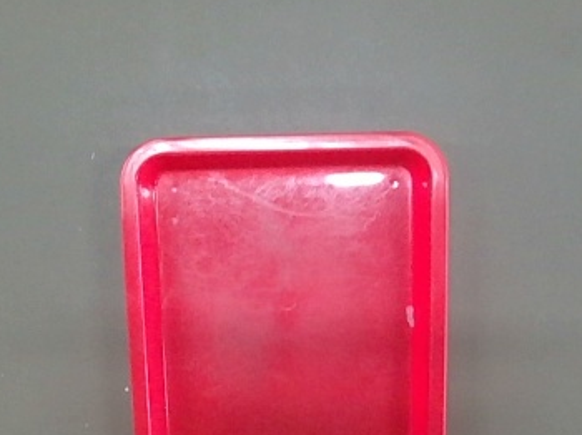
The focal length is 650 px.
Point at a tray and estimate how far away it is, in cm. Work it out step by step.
Position in the image: (291, 327)
Opposite edges: (129, 333), (447, 328)
Size in the image = sqrt((447 - 129)^2 + (333 - 328)^2) = 318 px
Physical size: about 27.0 cm
Distance from the camera = focal length * physical size / size in the image = 650 * 27.0 / 318 = 55.2 cm
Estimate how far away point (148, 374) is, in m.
0.555
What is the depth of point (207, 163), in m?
0.539
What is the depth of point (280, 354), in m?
0.571
